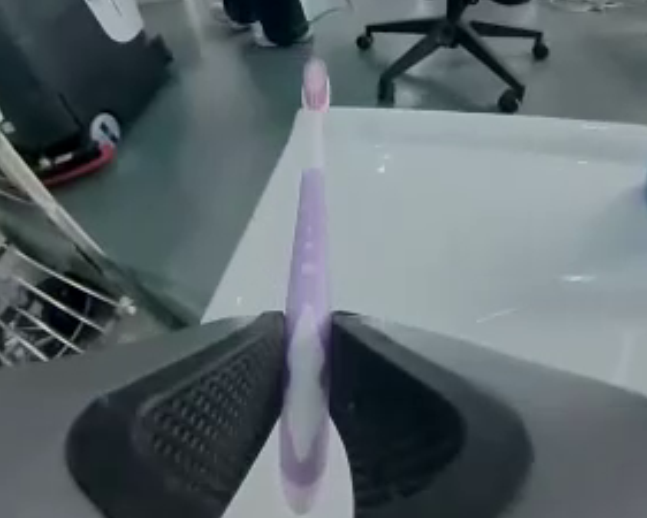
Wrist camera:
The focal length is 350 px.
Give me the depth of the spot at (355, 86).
About 104.1 cm.
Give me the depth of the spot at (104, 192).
About 91.8 cm.
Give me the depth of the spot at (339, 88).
About 105.0 cm.
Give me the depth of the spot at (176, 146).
About 99.3 cm.
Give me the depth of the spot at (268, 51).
About 126.4 cm.
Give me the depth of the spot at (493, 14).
About 116.5 cm.
